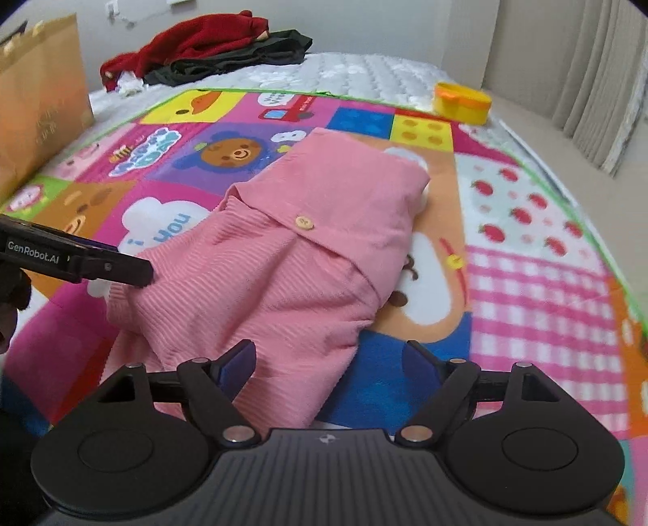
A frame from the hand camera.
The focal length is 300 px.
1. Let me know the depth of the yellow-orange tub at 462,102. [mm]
481 mm
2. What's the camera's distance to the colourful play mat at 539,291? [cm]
24.2 cm
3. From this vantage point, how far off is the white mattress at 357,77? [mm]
656 mm
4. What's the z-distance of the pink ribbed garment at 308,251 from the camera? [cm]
20.2 cm
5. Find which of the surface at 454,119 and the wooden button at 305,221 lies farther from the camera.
The surface at 454,119
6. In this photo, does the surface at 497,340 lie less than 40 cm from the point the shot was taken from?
Yes
